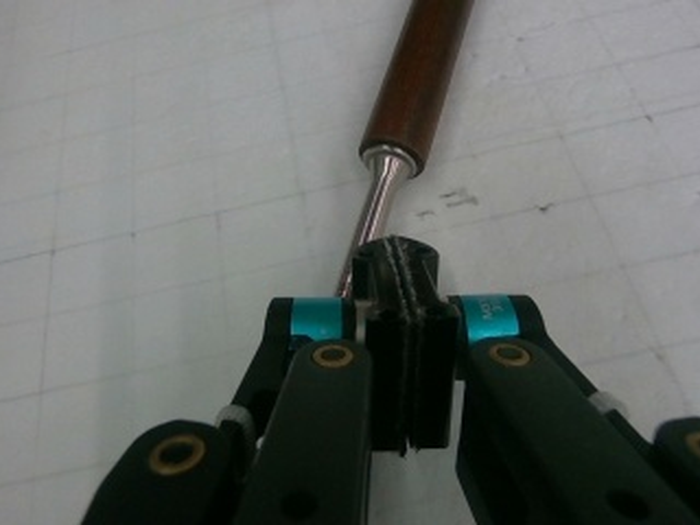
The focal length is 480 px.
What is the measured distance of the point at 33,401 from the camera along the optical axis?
4.46 inches

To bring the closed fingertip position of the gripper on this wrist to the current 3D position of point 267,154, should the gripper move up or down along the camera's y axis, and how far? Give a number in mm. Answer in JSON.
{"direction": "up", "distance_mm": 37}

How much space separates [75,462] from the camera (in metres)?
0.106

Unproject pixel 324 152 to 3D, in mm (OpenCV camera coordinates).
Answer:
(-7, -30, 131)

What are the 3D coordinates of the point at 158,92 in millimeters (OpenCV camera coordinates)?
(-60, -53, 148)

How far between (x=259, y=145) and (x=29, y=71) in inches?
3.72

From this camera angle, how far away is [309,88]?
0.464 feet

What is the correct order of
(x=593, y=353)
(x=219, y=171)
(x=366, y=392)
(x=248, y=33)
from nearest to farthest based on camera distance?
(x=366, y=392), (x=593, y=353), (x=219, y=171), (x=248, y=33)

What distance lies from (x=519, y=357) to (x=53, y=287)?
0.119 m

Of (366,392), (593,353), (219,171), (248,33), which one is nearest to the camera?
(366,392)

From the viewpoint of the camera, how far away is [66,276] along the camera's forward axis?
0.127 meters

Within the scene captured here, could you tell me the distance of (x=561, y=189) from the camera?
0.118m

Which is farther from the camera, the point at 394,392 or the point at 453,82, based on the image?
the point at 453,82

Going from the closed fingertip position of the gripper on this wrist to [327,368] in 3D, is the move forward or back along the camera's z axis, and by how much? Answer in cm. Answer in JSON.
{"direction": "back", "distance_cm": 4.7}

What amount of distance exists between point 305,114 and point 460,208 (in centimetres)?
5.3

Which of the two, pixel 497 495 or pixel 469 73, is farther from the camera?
pixel 469 73

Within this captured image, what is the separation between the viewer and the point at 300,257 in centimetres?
11.9

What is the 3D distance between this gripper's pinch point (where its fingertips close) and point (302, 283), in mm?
18

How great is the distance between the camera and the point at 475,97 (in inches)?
5.24

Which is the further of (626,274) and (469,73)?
(469,73)

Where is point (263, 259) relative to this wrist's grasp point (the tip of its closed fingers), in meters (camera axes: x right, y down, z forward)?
(-0.028, -0.007, 0.007)

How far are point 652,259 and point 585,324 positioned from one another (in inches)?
0.91

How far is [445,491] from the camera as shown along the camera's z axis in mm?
93

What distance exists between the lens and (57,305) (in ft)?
0.404

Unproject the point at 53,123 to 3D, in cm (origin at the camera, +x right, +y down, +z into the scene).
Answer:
(-9.5, -4.5, 14.9)

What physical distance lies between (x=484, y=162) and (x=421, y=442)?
7.5cm
